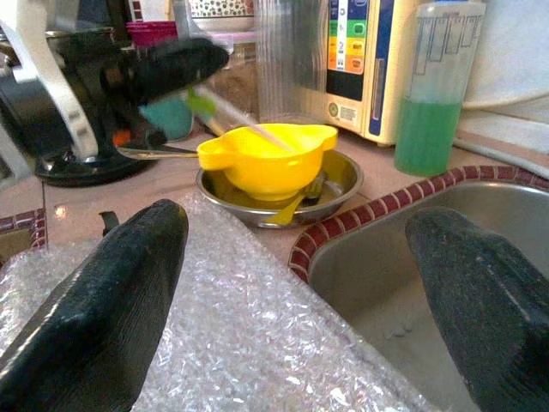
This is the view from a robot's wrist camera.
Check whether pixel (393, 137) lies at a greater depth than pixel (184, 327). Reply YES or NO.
YES.
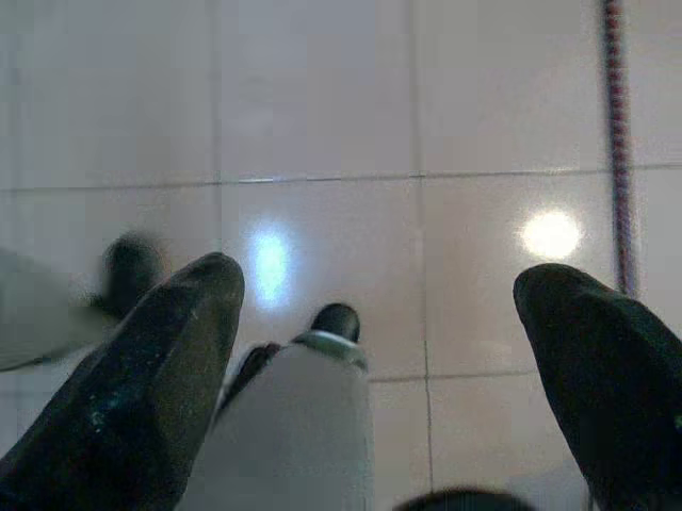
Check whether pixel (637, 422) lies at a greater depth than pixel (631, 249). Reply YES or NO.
NO.
